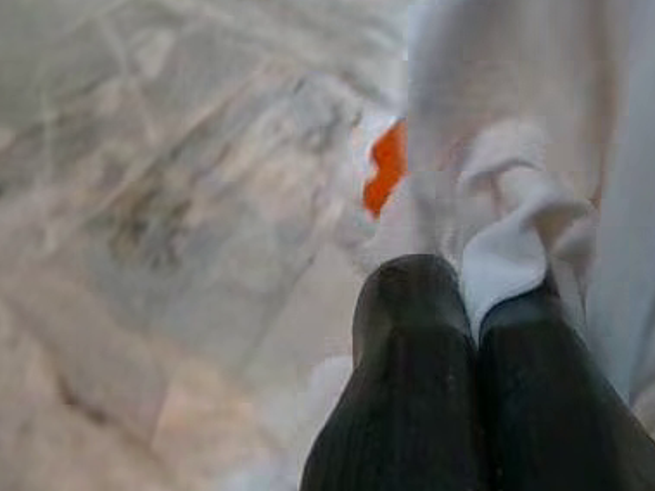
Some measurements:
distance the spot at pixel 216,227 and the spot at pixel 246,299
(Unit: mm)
About 154 millimetres, straight-line.
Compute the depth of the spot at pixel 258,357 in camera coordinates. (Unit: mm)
It's about 1027 millimetres away.
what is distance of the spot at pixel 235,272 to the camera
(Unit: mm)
That's 1124 millimetres.
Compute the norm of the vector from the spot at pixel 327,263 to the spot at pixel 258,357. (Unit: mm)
About 249 millimetres, straight-line.
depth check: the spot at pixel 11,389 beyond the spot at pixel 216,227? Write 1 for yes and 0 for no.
0
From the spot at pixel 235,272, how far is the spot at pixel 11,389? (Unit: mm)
It comes to 359 millimetres.
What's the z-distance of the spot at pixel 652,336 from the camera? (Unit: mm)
82 millimetres or so.
